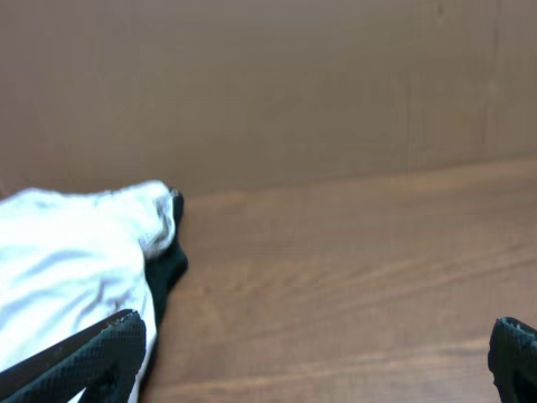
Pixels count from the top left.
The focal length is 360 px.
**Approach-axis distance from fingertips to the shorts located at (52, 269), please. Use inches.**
7in

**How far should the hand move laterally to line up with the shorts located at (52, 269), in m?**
0.23m to the left

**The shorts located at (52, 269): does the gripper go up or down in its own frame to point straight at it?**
down

